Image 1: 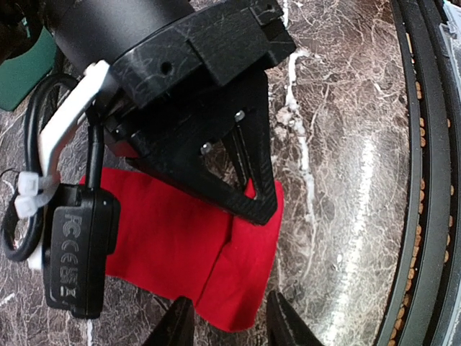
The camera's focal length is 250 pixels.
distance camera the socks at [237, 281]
About 0.131 metres.

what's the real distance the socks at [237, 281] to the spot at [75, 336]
About 0.158 metres.

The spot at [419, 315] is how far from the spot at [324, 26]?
About 0.248 metres.

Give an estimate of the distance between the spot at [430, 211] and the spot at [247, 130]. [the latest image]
About 0.140 metres.

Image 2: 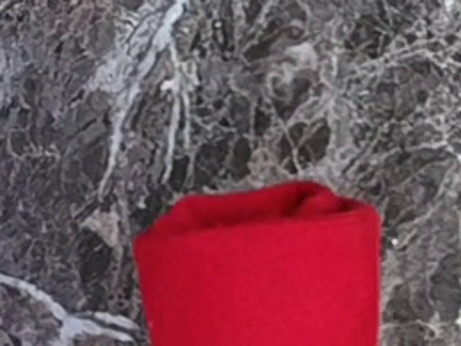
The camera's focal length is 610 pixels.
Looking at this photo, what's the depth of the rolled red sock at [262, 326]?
About 0.072 metres.

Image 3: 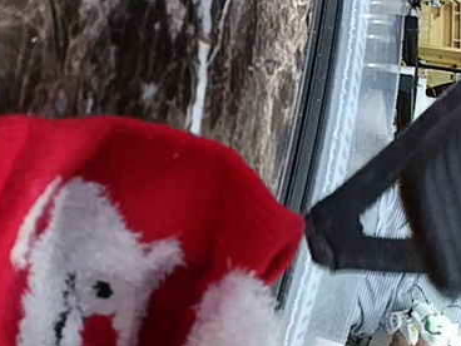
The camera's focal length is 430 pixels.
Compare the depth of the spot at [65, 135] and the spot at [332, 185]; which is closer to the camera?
The spot at [65, 135].

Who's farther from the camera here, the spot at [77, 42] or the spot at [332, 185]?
The spot at [332, 185].

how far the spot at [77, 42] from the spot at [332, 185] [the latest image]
About 0.209 metres.

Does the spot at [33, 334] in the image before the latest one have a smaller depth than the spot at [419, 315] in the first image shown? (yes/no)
No.

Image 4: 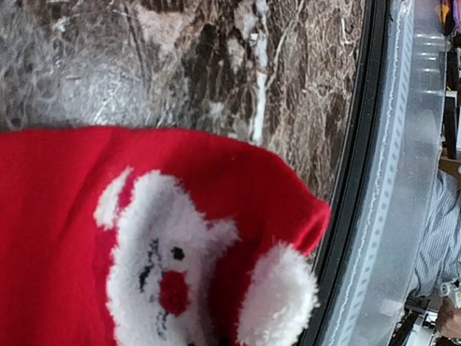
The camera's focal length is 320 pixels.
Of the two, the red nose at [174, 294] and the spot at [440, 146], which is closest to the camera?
The red nose at [174, 294].

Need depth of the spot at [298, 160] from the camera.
About 0.136 metres.

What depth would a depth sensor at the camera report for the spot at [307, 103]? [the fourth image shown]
About 0.135 metres.

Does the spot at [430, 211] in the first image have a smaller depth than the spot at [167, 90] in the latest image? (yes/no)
No.

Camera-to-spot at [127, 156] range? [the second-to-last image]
About 0.070 metres.

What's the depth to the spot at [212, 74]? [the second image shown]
About 0.203 metres.

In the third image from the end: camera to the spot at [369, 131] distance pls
About 0.188 metres.

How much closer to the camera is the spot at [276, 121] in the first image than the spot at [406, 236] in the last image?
0.207 metres.

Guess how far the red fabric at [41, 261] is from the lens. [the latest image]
About 0.051 metres.

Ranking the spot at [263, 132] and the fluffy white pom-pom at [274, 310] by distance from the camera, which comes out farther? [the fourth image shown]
The spot at [263, 132].

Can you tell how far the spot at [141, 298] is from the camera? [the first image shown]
About 0.155 metres.

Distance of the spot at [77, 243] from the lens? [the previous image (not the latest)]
About 0.066 metres.

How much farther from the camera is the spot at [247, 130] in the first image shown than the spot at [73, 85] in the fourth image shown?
0.051 metres.

